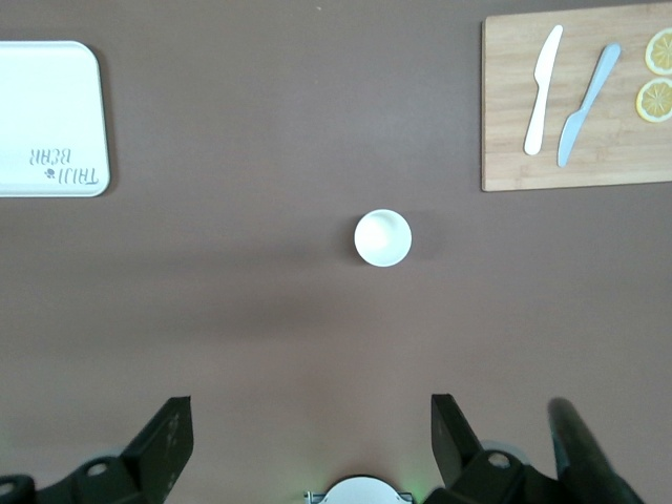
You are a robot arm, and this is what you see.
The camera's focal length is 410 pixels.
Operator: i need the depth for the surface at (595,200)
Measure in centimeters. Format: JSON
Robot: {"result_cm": 60.9}
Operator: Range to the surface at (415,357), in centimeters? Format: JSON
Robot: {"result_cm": 66.4}
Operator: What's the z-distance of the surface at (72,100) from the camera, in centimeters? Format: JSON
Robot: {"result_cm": 59.1}
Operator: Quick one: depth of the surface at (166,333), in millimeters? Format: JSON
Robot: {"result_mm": 665}
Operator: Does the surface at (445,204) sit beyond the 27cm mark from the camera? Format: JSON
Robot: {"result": true}
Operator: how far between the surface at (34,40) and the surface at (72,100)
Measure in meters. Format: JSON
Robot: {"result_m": 0.096}
